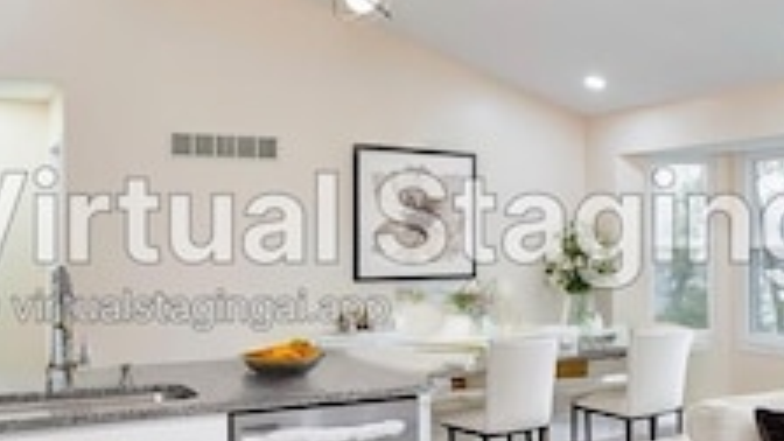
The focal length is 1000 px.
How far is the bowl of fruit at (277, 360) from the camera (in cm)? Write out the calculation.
Edge pixels: (246, 368), (323, 349)
Actual span ≈ 27.2 cm
Apparent span = √((323 - 246)² + (368 - 349)²) = 79 px
Distance from the camera = focal length · actual span / apparent span = 1000 · 27.2 / 79 = 344.3 cm
